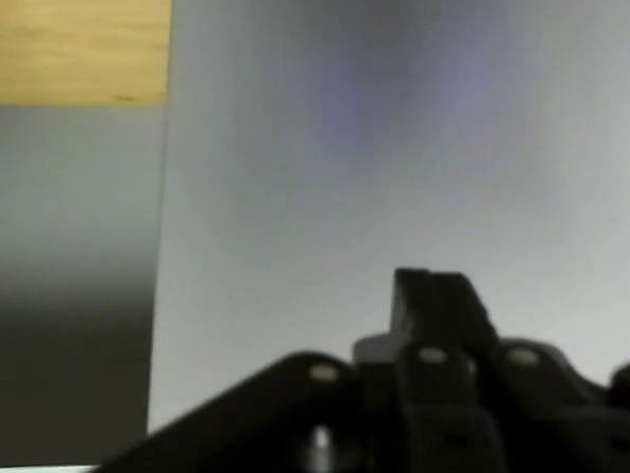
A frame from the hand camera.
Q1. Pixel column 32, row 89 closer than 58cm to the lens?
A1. no

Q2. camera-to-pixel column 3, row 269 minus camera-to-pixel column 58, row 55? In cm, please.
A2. 61.9cm

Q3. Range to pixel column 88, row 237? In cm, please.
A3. 169.4cm

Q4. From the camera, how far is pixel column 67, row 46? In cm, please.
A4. 103.7cm

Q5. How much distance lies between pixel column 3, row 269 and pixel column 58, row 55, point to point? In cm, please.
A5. 77.1cm

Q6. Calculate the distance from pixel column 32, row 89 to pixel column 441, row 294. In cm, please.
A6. 107.8cm

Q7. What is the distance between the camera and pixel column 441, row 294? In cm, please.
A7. 15.5cm

